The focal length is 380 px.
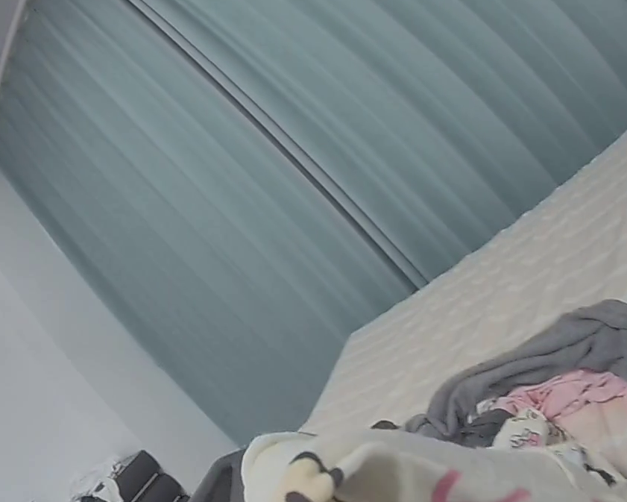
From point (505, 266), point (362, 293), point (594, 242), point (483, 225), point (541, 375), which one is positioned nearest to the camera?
point (541, 375)

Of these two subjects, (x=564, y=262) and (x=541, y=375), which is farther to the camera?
(x=564, y=262)

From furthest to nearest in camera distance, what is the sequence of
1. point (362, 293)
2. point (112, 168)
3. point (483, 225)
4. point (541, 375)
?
point (112, 168)
point (362, 293)
point (483, 225)
point (541, 375)

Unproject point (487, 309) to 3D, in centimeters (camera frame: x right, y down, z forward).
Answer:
(38.8, 12.7, 83.5)

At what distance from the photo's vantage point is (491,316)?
79.7 cm

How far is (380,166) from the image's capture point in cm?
141.3

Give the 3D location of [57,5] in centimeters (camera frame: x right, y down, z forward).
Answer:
(-133.7, -136.3, 158.1)

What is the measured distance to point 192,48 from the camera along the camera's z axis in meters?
1.461

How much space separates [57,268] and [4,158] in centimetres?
94.3

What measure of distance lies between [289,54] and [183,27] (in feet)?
1.668

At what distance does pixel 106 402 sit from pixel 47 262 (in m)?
0.979

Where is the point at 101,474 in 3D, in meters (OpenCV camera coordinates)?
(-1.113, 1.232, 1.708)

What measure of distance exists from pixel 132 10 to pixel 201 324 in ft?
5.270

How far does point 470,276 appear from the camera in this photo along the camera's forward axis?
1050 millimetres

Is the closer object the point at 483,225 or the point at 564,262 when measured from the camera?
the point at 564,262

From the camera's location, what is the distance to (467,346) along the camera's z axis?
77.4 cm

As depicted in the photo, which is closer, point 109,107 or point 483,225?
point 483,225

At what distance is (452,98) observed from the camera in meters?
1.254

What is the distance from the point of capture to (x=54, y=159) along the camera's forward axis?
6.391 feet

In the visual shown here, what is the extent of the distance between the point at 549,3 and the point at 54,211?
2697 millimetres

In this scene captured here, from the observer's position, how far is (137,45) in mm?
1532

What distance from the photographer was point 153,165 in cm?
172.8

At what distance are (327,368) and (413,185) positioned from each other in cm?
92.6
